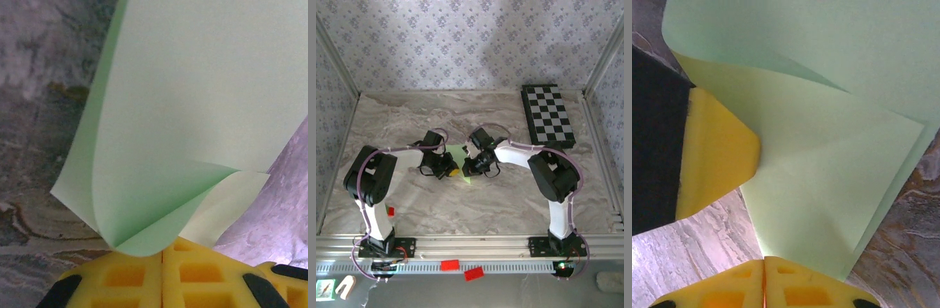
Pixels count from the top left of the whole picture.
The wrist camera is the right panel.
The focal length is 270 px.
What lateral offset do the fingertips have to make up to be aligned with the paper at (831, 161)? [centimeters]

2.2 centimeters right

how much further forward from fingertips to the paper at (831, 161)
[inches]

0.5 inches

